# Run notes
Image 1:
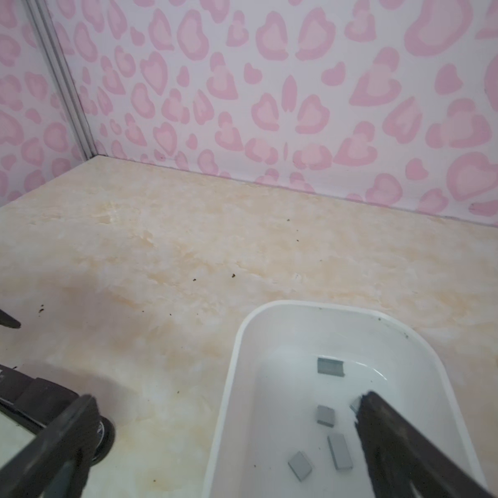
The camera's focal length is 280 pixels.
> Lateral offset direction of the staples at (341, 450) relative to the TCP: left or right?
right
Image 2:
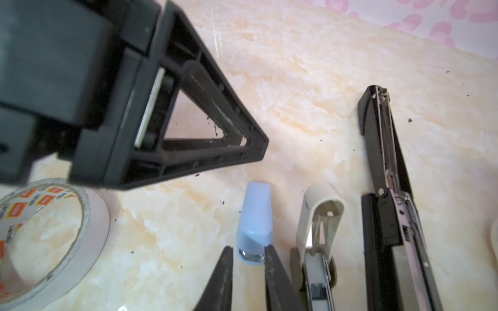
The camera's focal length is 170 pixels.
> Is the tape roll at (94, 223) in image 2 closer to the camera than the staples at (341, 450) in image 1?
yes
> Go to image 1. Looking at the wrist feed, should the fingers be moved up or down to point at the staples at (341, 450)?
down
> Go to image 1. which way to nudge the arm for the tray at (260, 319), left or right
right
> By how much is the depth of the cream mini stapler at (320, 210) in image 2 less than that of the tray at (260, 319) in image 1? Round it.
6 inches
